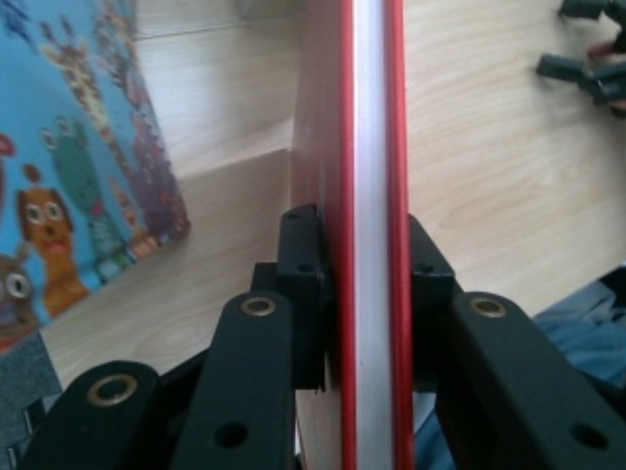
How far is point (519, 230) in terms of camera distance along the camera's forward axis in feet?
1.421

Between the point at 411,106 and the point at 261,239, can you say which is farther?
the point at 411,106

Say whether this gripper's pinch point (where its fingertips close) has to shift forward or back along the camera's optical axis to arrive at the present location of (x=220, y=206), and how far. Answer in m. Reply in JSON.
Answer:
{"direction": "forward", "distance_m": 0.195}

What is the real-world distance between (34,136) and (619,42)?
536 millimetres

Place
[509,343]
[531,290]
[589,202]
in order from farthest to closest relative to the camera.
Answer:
[589,202], [531,290], [509,343]

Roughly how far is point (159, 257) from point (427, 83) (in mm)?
275

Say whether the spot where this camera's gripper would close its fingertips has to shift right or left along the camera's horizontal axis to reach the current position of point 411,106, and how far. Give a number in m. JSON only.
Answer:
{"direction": "right", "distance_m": 0.080}

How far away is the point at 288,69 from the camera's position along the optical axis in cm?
32.7

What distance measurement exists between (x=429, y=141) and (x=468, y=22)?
0.126 metres

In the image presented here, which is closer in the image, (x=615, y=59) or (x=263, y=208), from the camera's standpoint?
(x=263, y=208)

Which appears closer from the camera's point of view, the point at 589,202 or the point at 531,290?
the point at 531,290

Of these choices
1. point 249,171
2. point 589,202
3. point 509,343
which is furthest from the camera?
point 589,202

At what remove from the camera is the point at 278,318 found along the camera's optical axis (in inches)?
2.82

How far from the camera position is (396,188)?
7.8 centimetres

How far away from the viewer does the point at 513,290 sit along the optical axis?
1.411 feet

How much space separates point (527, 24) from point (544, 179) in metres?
0.159

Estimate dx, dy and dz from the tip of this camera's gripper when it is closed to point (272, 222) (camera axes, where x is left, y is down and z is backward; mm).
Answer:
(38, -12, -212)

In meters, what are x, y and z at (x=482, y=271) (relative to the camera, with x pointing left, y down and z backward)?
(-0.163, 0.035, -0.413)

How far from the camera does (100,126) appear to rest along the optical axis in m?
0.187

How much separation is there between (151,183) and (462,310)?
0.202m

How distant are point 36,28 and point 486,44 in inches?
15.39

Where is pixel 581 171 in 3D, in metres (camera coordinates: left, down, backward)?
(-0.297, -0.070, -0.473)

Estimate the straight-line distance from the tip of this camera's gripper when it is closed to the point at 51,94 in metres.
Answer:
0.121

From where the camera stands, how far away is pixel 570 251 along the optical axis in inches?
18.35

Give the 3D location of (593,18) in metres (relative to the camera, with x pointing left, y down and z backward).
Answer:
(-0.289, -0.223, -0.441)

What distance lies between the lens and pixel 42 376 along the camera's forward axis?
2.646 ft

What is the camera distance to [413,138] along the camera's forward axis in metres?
0.378
